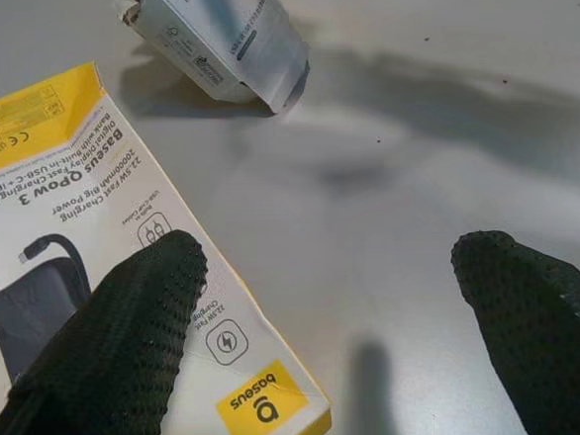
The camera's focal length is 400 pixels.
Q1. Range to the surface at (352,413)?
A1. approximately 141 millimeters

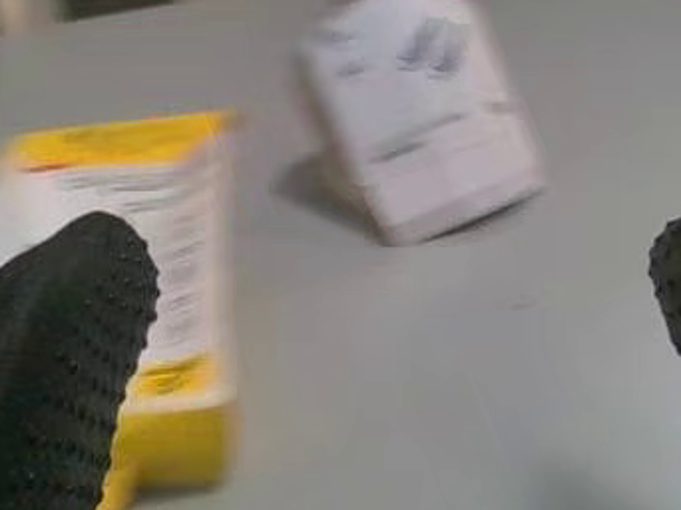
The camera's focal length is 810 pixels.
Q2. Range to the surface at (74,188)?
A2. approximately 295 millimeters

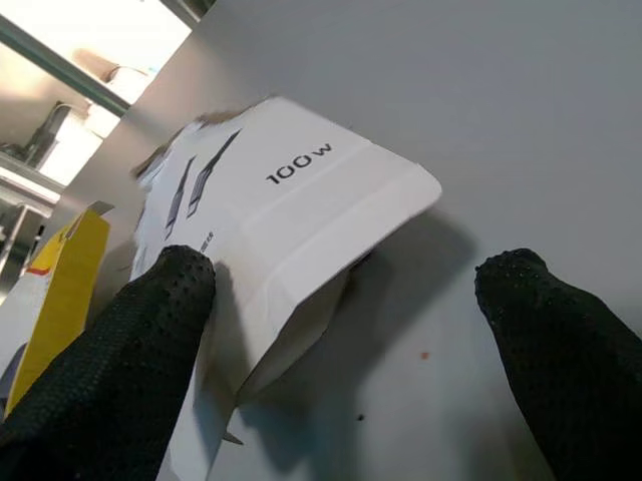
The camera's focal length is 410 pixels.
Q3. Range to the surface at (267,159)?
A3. approximately 133 millimeters

